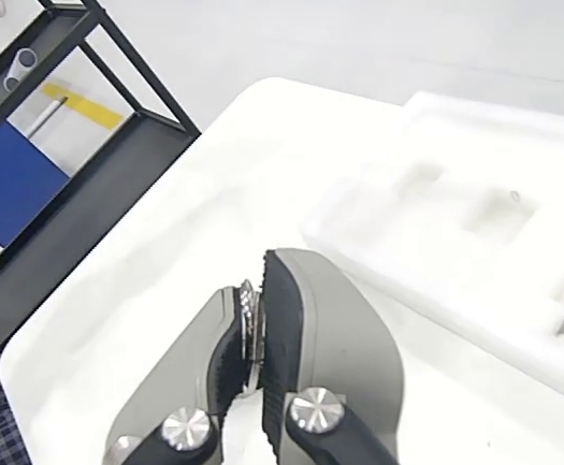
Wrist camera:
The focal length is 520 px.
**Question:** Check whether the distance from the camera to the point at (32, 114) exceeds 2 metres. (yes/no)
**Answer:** Yes

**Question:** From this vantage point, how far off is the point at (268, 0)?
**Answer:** Around 2.45 metres

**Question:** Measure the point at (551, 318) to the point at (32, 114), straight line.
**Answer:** Around 3.43 metres

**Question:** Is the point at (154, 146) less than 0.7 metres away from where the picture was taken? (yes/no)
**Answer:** No

